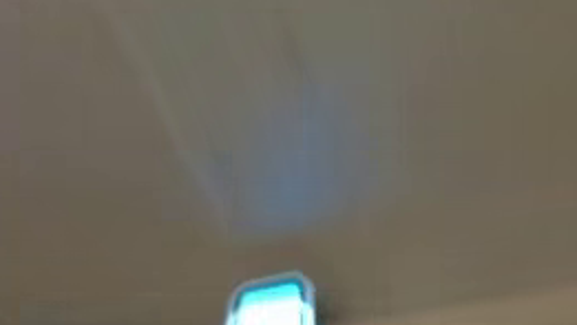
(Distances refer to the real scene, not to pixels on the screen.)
line length the point at x=438, y=74 to the point at x=544, y=93: 9.4 centimeters
depth reading for the point at x=438, y=74: 59.6 centimeters
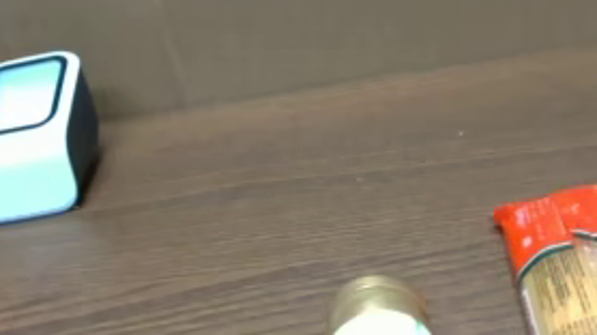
line length the gold cap at x=376, y=299 to the point at x=537, y=16: 38.3 centimeters
depth reading for the point at x=540, y=177: 44.4 centimeters
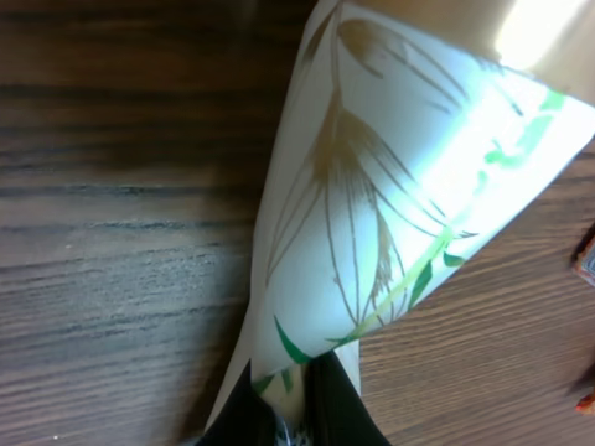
line length the tube at x=404, y=186 to the point at x=98, y=221: 7.1 centimeters
depth reading for the point at x=98, y=221: 9.5 centimeters
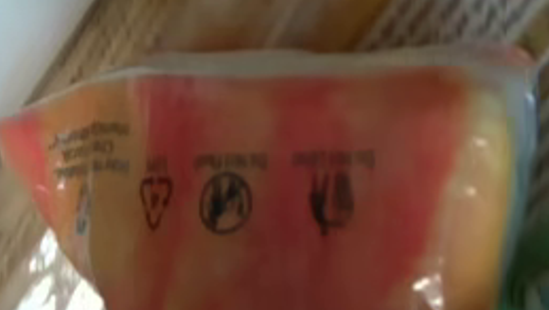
line length the orange packet at x=304, y=255 to the point at x=365, y=153: 1.1 centimeters
depth reading for the orange packet at x=304, y=255: 6.3 centimeters
